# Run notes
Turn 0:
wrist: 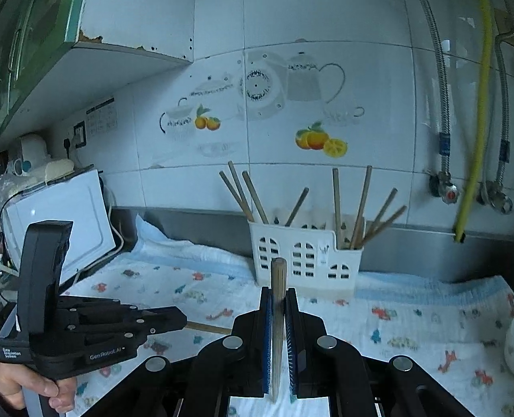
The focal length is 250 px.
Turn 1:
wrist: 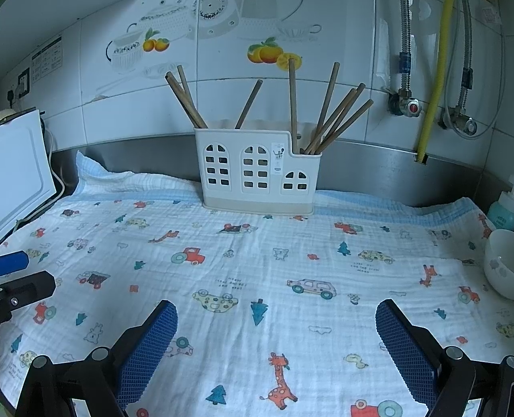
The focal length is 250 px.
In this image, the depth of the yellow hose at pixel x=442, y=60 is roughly 29.1 cm.
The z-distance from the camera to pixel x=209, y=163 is 38.3 cm.
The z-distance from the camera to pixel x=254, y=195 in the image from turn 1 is 39.6 cm.
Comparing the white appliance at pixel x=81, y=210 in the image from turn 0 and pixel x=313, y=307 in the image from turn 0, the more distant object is the white appliance at pixel x=81, y=210 in the image from turn 0.
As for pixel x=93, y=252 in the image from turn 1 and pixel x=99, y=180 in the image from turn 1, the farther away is pixel x=99, y=180 in the image from turn 1.
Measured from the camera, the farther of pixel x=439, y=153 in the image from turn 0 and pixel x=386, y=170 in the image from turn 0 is pixel x=386, y=170 in the image from turn 0.
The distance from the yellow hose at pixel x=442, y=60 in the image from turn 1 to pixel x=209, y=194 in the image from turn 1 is 49.4 cm.
